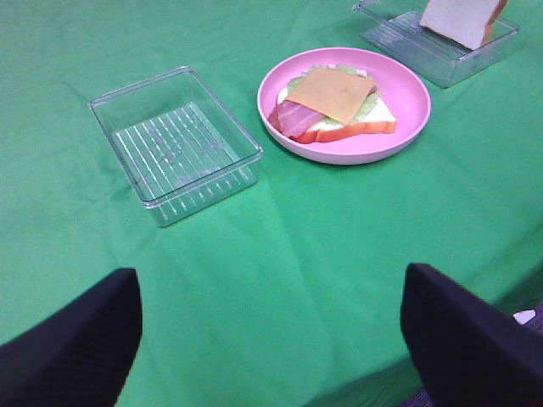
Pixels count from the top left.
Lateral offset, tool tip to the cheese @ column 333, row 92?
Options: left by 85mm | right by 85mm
right by 85mm
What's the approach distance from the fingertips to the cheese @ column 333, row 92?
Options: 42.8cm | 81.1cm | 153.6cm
42.8cm
